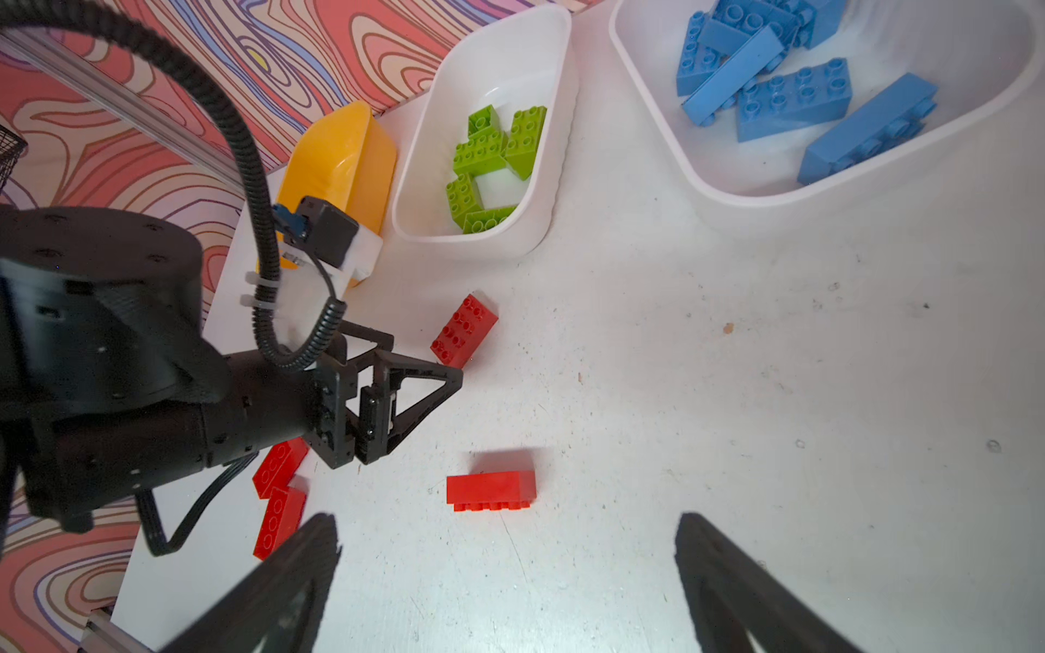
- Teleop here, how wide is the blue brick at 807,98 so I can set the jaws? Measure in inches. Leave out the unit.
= 1.5
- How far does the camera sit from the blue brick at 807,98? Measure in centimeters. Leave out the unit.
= 25.1
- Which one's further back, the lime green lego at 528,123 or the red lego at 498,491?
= lime green lego
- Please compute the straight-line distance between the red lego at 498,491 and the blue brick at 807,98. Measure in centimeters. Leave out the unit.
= 33.5
